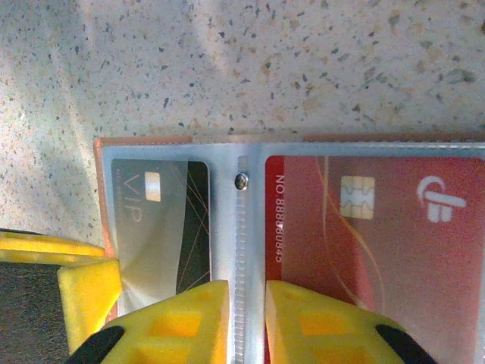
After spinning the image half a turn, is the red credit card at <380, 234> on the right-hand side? no
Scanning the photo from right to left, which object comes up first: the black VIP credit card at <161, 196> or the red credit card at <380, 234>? the red credit card
